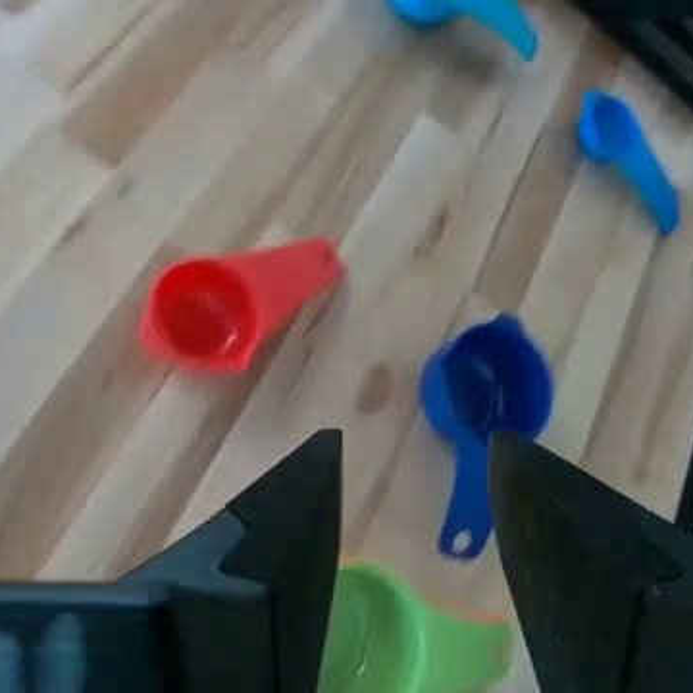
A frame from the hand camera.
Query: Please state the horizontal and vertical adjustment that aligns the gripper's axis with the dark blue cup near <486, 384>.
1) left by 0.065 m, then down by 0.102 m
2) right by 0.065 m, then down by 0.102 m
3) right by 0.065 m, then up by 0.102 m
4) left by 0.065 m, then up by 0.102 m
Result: 2
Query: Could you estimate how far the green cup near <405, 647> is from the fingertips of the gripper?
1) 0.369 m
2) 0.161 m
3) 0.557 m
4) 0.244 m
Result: 4
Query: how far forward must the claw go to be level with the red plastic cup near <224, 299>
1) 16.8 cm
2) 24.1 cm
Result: 2
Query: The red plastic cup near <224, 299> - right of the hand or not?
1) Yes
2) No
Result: 2
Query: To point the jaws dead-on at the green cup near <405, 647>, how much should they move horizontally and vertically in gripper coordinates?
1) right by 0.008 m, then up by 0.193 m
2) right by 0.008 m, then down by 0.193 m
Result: 2
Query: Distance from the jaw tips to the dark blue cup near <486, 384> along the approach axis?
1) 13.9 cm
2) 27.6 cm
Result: 2
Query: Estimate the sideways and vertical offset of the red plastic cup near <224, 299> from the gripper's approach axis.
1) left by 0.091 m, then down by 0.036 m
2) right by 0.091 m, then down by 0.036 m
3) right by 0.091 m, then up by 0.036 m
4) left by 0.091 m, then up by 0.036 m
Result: 1
